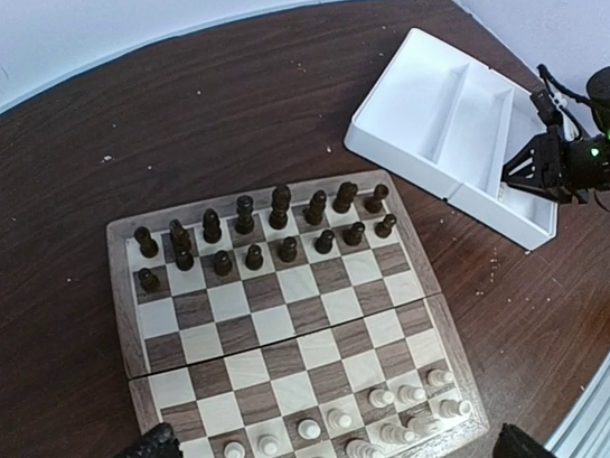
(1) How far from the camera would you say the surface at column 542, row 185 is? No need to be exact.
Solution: approximately 36 cm
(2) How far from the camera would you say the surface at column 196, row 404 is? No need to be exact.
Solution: approximately 26 cm
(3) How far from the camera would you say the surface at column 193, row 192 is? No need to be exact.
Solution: approximately 38 cm
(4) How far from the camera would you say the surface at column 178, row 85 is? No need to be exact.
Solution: approximately 44 cm
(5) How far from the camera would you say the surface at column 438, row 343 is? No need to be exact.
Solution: approximately 31 cm
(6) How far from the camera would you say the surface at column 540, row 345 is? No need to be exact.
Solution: approximately 35 cm
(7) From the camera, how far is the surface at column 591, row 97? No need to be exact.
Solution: approximately 26 cm
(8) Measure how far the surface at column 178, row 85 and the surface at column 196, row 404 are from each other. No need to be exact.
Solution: approximately 37 cm
